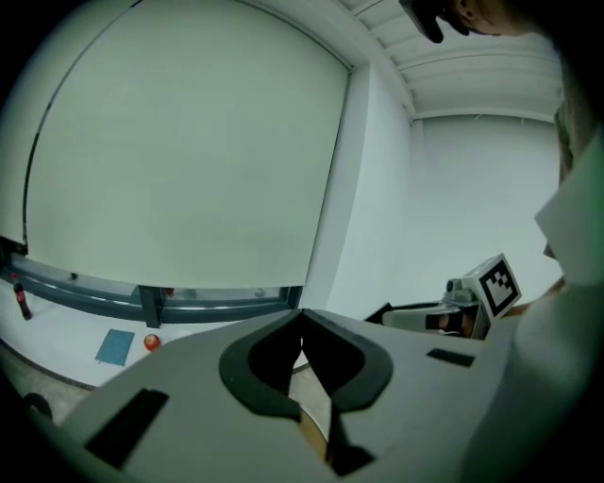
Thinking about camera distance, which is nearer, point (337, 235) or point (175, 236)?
point (175, 236)

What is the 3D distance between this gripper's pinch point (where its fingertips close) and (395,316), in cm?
12.6

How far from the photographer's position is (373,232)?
0.940m

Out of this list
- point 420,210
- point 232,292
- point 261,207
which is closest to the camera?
point 261,207

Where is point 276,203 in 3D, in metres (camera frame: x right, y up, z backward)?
(-0.134, 0.194, -0.710)

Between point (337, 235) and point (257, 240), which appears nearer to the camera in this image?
point (257, 240)

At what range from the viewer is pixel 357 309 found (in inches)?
41.52

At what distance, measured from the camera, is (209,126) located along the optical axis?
0.443 meters

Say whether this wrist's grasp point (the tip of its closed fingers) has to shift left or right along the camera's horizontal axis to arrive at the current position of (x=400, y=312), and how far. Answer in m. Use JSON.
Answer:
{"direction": "right", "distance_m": 0.115}

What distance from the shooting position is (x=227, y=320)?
769 mm

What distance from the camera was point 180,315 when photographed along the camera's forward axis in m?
0.610

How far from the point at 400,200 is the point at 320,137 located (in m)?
0.941

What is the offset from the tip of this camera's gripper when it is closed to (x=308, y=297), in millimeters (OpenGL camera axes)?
(25, -337, -832)

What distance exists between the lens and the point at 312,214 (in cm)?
85.7

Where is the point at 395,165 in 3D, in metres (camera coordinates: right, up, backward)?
(0.792, 0.647, -1.012)

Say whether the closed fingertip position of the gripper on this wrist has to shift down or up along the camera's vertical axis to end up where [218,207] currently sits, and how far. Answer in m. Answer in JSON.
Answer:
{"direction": "up", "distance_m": 0.200}

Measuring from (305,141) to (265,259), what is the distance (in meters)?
0.702

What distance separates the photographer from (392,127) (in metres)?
0.907

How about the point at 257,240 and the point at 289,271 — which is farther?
the point at 289,271

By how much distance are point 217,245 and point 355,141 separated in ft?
3.210

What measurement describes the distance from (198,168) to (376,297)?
5.284 ft

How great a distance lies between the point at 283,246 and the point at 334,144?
29.89 inches

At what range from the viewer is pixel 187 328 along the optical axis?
1.913ft

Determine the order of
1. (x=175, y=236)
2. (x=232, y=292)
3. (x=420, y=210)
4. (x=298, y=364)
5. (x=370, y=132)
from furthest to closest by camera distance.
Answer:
(x=420, y=210) → (x=232, y=292) → (x=298, y=364) → (x=370, y=132) → (x=175, y=236)

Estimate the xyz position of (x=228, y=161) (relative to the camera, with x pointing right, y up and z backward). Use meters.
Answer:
(-0.324, 0.346, -0.534)

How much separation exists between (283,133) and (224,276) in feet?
2.581

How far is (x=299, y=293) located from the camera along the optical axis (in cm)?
100.6
